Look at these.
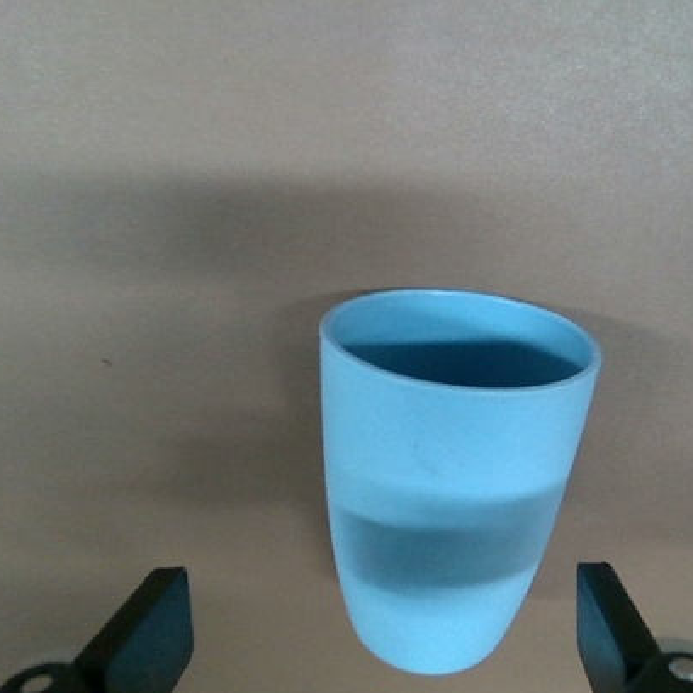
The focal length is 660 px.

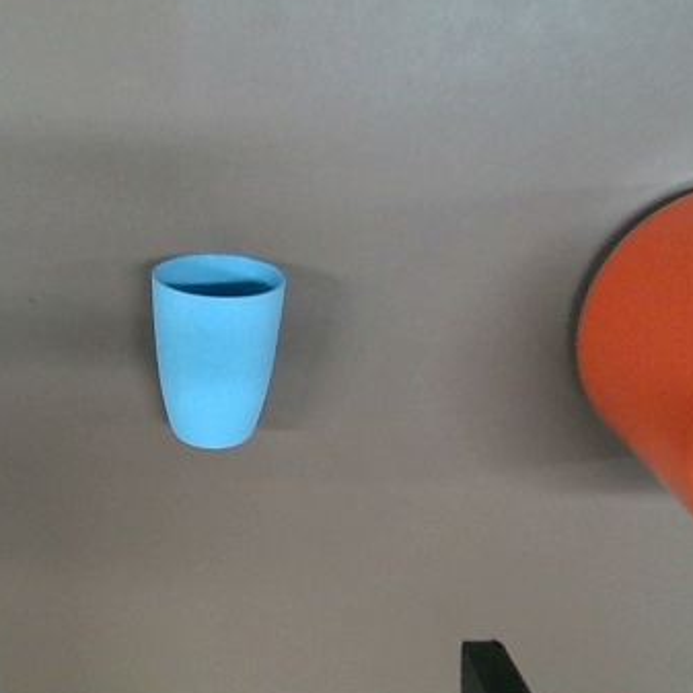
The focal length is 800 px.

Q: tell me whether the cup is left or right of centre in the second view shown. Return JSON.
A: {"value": "left"}
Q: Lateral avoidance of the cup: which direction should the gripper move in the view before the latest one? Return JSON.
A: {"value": "left"}
